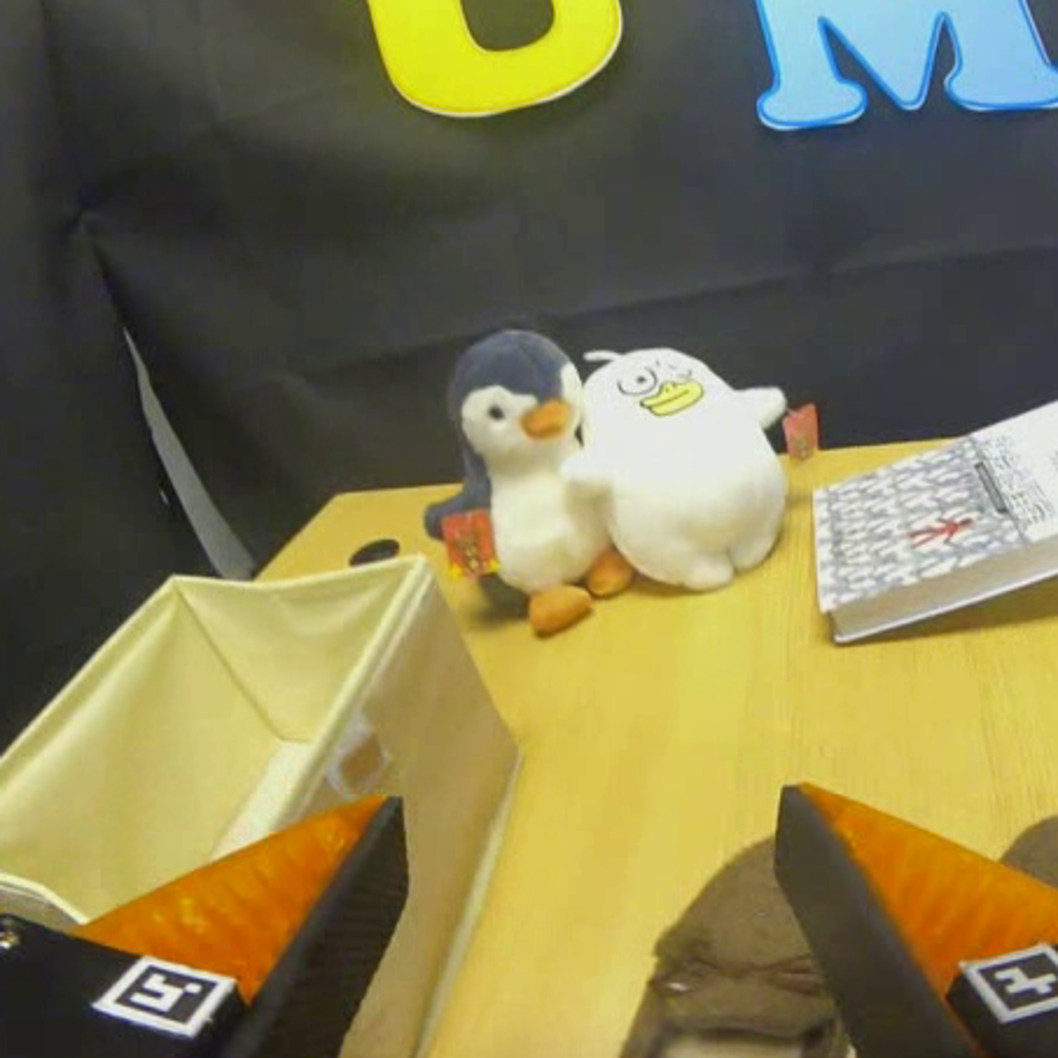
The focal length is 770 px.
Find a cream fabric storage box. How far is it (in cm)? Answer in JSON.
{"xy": [239, 734], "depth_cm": 45.5}
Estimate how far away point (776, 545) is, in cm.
58.6
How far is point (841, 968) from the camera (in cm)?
9.7
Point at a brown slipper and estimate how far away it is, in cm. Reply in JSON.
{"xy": [720, 1038], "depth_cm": 24.9}
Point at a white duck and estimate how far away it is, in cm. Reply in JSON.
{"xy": [678, 465], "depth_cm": 53.3}
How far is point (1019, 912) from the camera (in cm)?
8.5
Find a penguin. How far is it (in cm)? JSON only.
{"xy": [524, 482], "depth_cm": 55.1}
